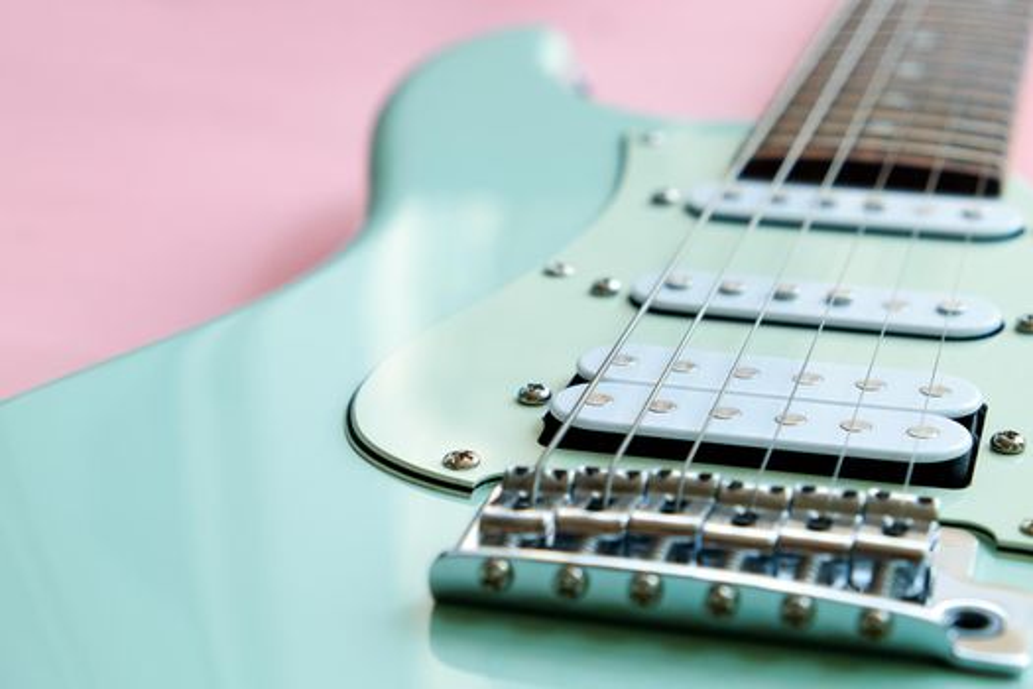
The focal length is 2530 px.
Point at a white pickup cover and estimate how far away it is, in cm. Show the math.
Pixel: (764, 422)
Endpoints: (555, 402), (969, 441)
Apparent size = √((969 - 555)² + (441 - 402)²) = 416 px
Real size ≈ 6.8 cm
Depth = focal length · real size / apparent size = 2530 · 6.8 / 416 = 41.4 cm
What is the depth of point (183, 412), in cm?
43.2
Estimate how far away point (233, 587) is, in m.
0.385
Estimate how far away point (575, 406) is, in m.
0.422
